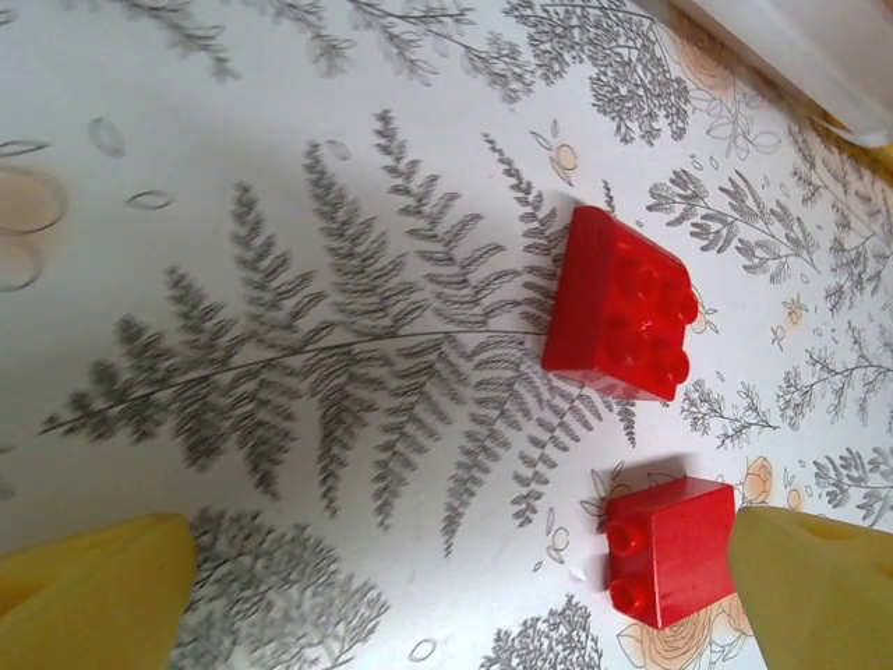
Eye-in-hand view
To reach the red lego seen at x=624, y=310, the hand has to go right.
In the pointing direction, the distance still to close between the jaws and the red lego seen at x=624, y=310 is 5 cm.
